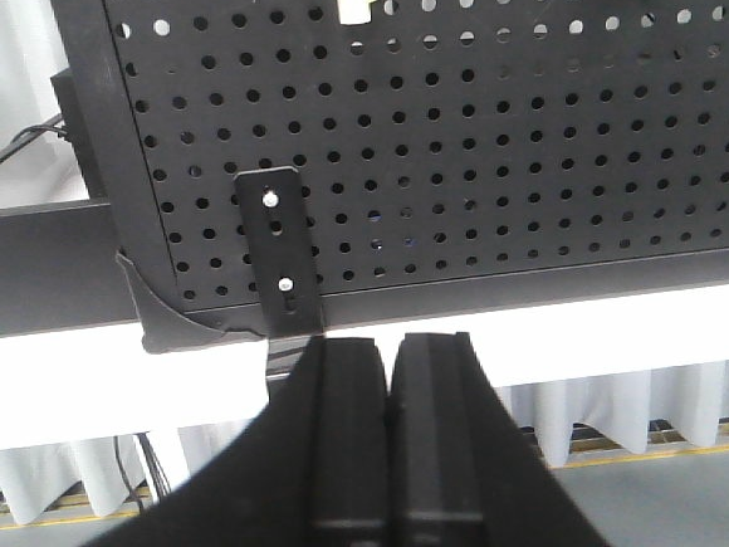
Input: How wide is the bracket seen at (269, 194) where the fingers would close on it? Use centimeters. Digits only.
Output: 3.0
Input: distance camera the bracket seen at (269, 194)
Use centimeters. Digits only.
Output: 29.3
